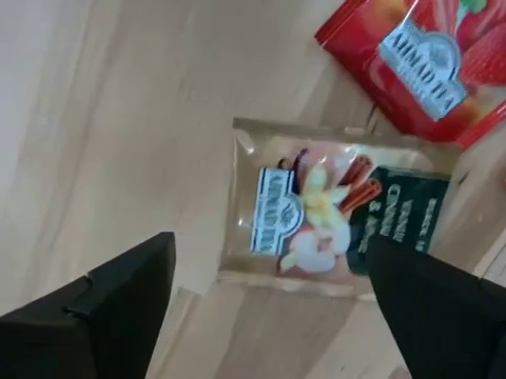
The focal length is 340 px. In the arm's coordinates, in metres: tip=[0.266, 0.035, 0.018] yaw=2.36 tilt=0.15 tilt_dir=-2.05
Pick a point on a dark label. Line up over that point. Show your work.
Dark label: pixel (394, 213)
Where the gripper would land: (276, 232)
Gap right in the picture ≈ 0.042 m
Gap up in the picture ≈ 0.008 m
Picture right, in the arm's axes = (cos(yaw), sin(yaw)) = (cos(2.36), sin(2.36)) = (-0.710, 0.704)
Picture up, in the arm's axes = (-sin(yaw), cos(yaw)) = (-0.704, -0.710)
Move = gap right × picture right + gap up × picture up = 0.042 × (-0.710, 0.704) + 0.008 × (-0.704, -0.710) = (-0.035, 0.024) m
Goal = tip + move = (0.266, 0.035) + (-0.035, 0.024) = (0.231, 0.059) m
Distance to move = √((-0.035)² + 0.024²) = 0.042 m
Lined up already (within 0.02 m)? 0.042 ≥ 0.02, so no
